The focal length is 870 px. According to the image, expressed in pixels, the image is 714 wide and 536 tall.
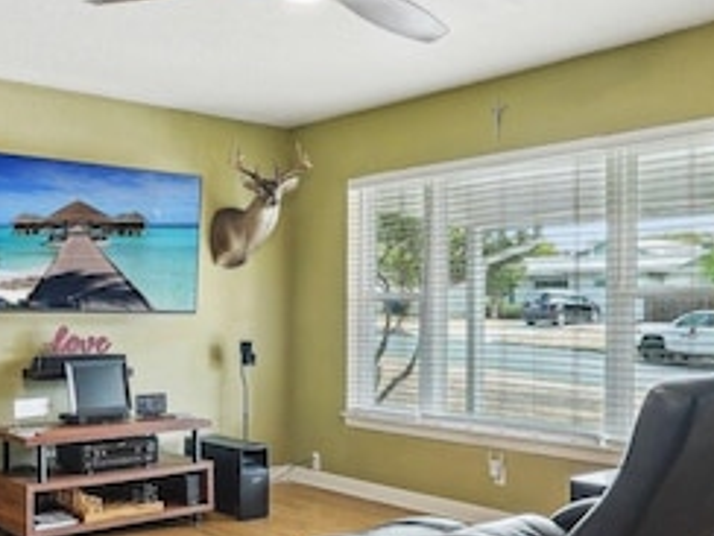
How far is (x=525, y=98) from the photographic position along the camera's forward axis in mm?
4874

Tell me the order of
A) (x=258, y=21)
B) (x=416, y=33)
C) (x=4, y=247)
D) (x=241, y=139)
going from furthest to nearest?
(x=241, y=139), (x=4, y=247), (x=258, y=21), (x=416, y=33)

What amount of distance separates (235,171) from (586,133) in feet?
7.92

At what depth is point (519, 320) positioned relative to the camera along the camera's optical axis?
4892 mm

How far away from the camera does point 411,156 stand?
18.0 feet

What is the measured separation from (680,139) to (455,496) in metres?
2.31

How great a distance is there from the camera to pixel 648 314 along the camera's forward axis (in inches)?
171

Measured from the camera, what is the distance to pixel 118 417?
15.9ft

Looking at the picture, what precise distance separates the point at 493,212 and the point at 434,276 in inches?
22.3

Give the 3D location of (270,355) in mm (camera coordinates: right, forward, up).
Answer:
(-620, 6100, -626)

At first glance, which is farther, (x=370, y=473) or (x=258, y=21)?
(x=370, y=473)

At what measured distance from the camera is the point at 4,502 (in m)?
4.47

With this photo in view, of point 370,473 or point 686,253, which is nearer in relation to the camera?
point 686,253

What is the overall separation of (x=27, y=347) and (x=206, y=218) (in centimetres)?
144

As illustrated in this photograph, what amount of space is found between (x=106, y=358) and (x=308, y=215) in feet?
6.06

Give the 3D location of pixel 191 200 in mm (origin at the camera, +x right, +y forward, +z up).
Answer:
(-1069, 5571, 422)

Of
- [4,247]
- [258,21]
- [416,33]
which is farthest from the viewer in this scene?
[4,247]

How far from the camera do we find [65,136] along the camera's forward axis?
5162 millimetres

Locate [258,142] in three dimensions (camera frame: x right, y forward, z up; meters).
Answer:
(-0.70, 6.11, 0.87)

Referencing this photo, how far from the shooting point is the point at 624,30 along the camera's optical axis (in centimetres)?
420

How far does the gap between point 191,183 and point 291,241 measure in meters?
0.95

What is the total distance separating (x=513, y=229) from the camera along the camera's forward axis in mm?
4944
